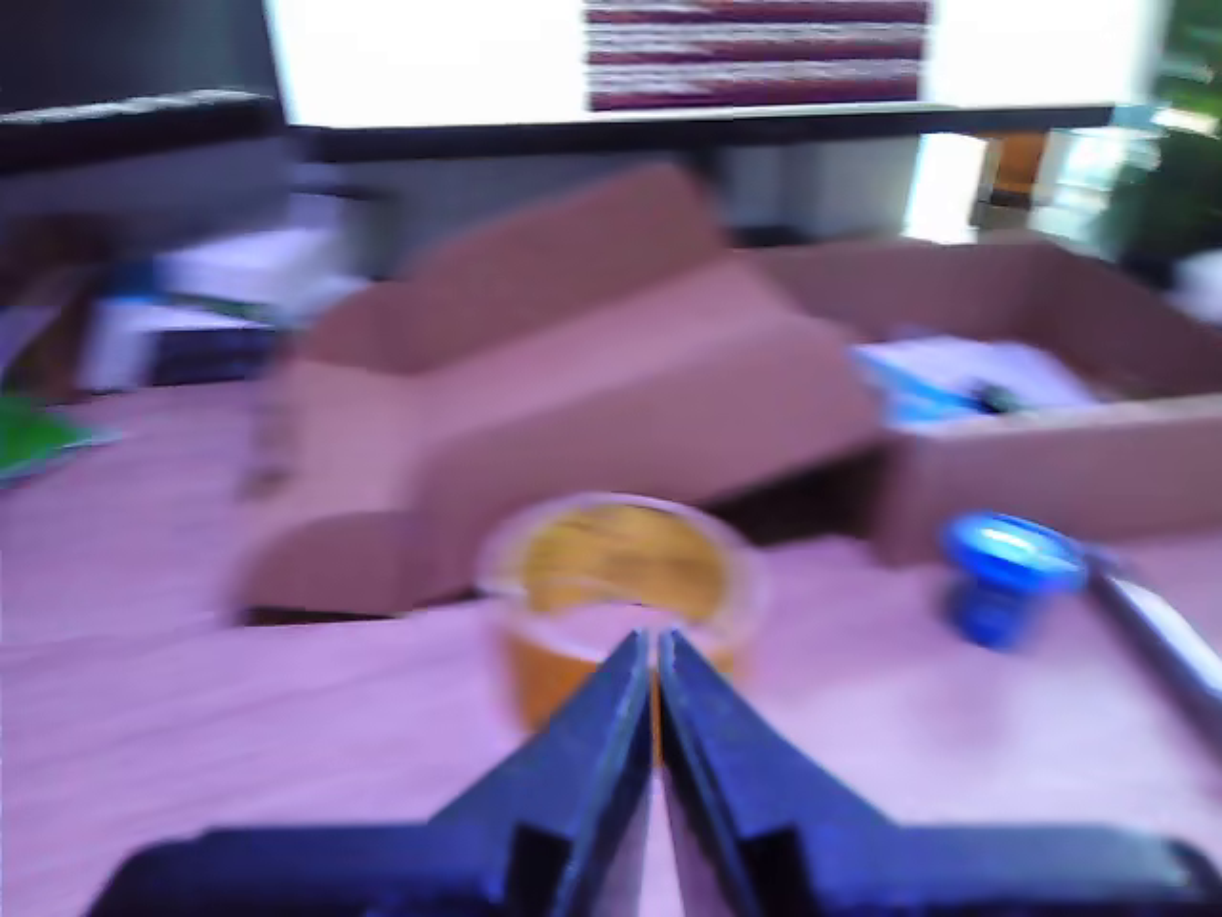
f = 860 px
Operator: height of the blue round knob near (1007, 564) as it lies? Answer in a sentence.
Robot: It's 4.2cm tall.
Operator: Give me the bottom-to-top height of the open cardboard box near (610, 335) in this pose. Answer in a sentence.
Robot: Its top is 10.5cm up.
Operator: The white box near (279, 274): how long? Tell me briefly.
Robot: close to 10.2cm
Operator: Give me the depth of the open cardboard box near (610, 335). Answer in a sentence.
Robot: It's roughly 45.2cm from the lens.
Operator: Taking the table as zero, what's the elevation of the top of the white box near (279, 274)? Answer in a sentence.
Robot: Its top is 6.1cm up.
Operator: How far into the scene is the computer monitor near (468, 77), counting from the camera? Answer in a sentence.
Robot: I'd estimate 51.3cm.
